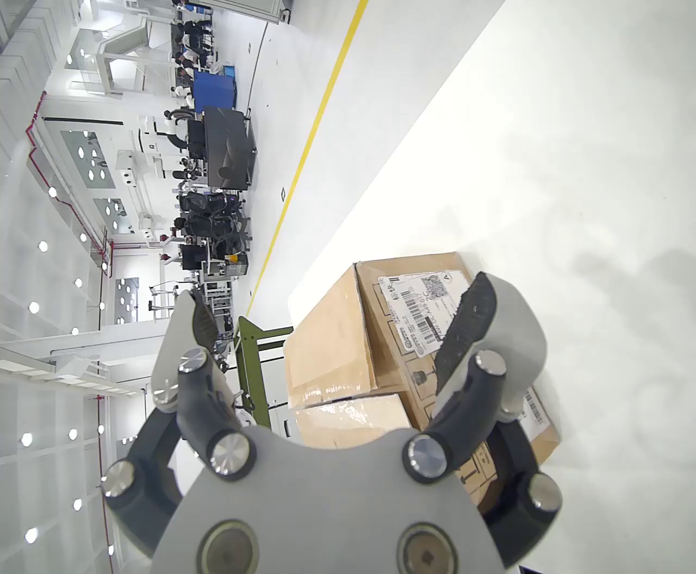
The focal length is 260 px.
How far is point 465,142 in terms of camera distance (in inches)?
11.68

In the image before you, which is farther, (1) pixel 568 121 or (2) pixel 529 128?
(2) pixel 529 128

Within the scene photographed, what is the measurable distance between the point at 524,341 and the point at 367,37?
1927 millimetres

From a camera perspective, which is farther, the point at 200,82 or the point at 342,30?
the point at 200,82

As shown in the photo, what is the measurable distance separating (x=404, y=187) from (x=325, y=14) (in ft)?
7.18

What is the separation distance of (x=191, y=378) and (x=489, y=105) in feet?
1.16

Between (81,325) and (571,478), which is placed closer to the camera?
(571,478)

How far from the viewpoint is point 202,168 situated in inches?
132.19

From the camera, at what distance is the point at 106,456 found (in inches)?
199.98

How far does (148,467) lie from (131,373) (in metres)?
7.42

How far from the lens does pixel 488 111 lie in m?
0.27

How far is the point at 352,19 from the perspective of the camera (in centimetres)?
148.4

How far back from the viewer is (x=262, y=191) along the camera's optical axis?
346.5cm

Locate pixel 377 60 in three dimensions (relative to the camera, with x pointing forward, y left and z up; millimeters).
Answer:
(1359, -219, 1188)

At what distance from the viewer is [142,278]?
5.89 m

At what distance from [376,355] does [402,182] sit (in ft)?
0.91

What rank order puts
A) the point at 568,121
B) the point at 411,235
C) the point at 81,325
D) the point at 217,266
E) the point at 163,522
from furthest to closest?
the point at 81,325 → the point at 217,266 → the point at 411,235 → the point at 568,121 → the point at 163,522

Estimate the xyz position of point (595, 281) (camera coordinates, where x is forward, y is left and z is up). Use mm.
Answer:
(212, -230, -5)

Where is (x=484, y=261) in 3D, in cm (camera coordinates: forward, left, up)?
(30.4, -17.6, 1.8)

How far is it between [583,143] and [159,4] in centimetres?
586.7

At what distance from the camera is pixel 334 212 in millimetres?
1891

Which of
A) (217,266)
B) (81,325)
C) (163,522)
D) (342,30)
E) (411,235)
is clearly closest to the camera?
(163,522)

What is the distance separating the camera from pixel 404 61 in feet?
3.90
